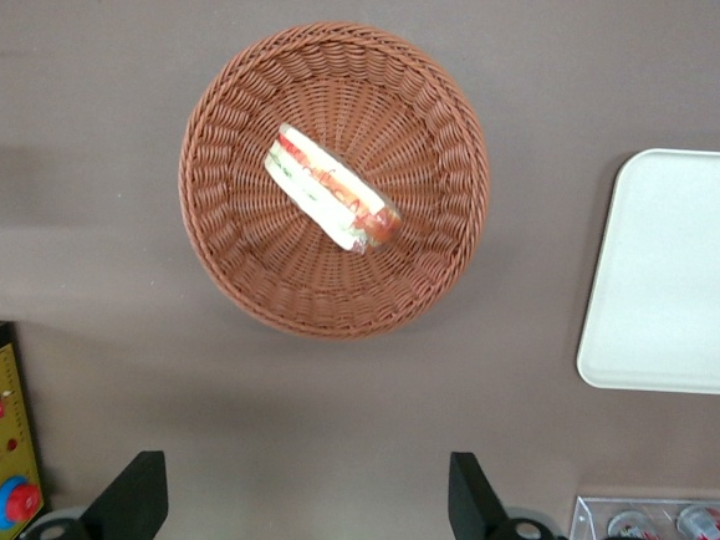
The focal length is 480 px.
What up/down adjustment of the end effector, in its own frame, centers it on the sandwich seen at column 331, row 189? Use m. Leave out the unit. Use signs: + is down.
-0.108

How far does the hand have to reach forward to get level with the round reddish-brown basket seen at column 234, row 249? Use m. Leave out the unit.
0.356

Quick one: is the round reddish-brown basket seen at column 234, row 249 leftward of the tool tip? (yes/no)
Yes.

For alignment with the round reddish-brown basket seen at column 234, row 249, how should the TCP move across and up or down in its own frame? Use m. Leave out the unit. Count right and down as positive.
[-0.105, -0.053]

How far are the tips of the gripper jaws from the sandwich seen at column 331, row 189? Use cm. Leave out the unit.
28.9

